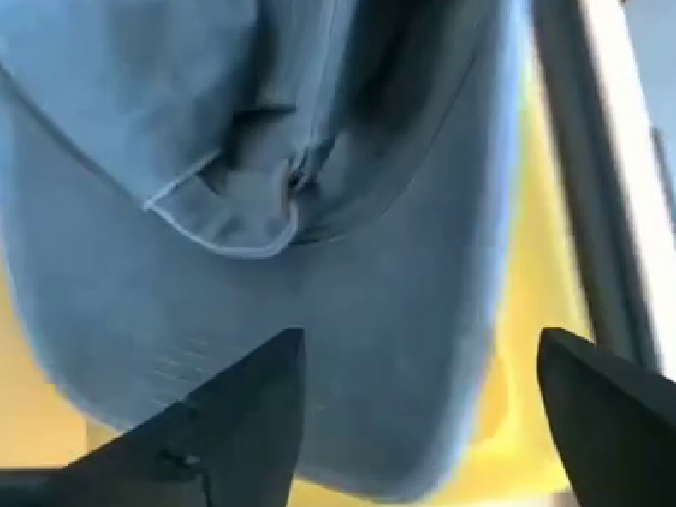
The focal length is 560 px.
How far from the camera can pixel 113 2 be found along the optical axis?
0.17 meters

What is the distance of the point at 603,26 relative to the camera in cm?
24.5

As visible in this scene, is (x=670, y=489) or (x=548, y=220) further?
(x=548, y=220)

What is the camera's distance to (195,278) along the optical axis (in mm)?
183

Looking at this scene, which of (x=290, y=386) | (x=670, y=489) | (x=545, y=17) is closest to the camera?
(x=670, y=489)

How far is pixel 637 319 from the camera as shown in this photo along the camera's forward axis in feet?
0.68

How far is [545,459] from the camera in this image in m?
0.21

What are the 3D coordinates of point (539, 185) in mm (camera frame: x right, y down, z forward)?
(88, -29, 234)

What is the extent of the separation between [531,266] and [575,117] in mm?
71

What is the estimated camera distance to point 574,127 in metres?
0.24

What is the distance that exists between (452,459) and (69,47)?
15.5 cm

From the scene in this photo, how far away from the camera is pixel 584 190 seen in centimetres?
22.9

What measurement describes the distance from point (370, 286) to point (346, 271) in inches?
0.40

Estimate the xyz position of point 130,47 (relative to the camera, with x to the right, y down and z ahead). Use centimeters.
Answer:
(-6.1, -6.1, 16.8)

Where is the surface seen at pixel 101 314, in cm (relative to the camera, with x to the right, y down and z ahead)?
(-7.5, 1.9, 18.1)

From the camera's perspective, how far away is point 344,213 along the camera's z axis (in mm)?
160

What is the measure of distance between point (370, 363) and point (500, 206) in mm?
57

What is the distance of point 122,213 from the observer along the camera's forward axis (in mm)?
182

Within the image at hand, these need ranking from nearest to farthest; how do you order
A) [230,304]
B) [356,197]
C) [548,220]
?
[356,197], [230,304], [548,220]

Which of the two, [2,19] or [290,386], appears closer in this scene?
[290,386]

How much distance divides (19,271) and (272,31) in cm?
10.6

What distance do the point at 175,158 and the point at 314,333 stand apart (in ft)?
0.22
